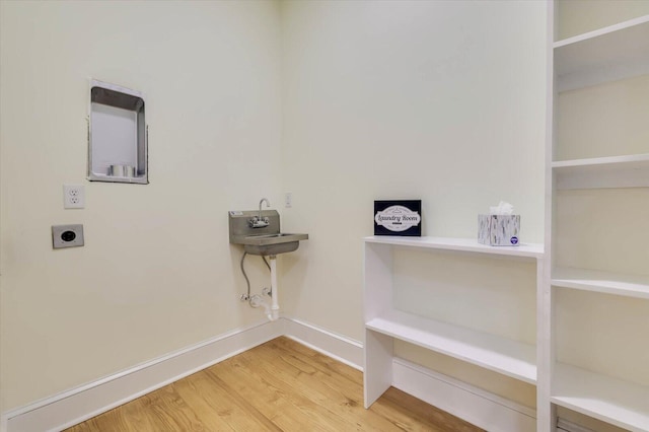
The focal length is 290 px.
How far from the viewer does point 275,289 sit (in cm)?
212

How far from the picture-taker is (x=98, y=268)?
59.9 inches

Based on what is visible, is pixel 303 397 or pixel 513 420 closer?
pixel 513 420

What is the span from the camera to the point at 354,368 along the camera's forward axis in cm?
187

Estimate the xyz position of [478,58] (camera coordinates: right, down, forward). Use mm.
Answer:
(737, -757, 1372)

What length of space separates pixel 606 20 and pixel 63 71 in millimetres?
2344

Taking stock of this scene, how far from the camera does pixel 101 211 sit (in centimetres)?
152

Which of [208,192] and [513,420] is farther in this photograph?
[208,192]

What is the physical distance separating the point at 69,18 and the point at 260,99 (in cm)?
112

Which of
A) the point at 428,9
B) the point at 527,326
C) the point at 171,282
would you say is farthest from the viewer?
the point at 171,282

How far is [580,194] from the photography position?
1.12m

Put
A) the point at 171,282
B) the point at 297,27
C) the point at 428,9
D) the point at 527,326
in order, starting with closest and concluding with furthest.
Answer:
the point at 527,326 → the point at 428,9 → the point at 171,282 → the point at 297,27

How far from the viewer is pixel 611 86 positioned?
1057 millimetres

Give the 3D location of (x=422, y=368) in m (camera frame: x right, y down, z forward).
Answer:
(0.54, 0.84, 1.58)

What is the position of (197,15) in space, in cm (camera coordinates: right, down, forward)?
(-83, -131, 187)

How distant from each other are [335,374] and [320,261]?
29.4 inches

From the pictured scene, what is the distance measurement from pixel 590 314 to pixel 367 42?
179 centimetres

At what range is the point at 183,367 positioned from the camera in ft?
5.99

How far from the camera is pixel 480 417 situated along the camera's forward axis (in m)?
1.36

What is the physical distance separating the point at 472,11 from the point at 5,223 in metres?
2.36

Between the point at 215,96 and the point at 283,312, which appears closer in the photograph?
the point at 215,96

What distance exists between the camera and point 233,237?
2.04 metres

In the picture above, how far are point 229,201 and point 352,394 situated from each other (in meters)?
1.47
